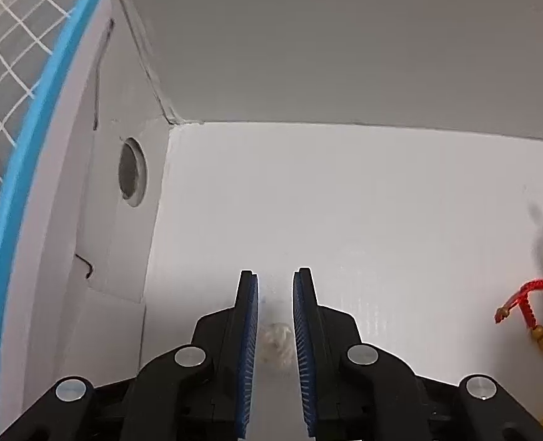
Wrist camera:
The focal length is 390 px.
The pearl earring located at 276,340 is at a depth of 18.5 cm.
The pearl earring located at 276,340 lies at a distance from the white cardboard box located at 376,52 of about 15.1 cm.
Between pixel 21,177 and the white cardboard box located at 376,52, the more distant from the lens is the white cardboard box located at 376,52.
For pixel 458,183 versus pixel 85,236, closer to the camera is pixel 85,236.
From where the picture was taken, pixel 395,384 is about 6.5 cm away.
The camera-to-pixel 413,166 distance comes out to 22.0 cm.
